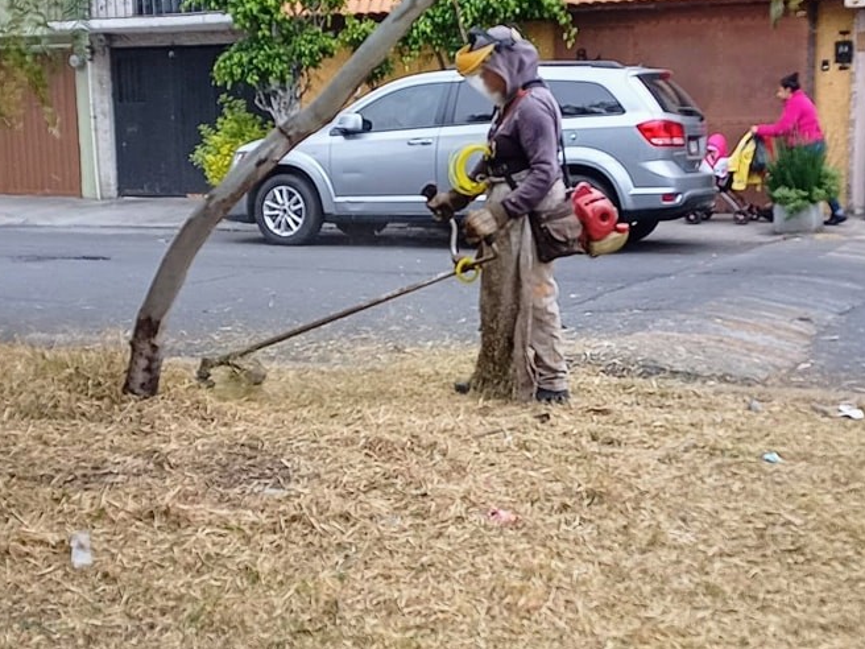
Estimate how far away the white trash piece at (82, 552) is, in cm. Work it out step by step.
Opposite edges: (79, 531), (82, 568)
Actual size: about 11.4 cm
Apparent size = sqrt((82 - 79)^2 + (568 - 531)^2) = 37 px
Focal length: about 1350 px
Depth = focal length * actual size / apparent size = 1350 * 11.4 / 37 = 415.9 cm
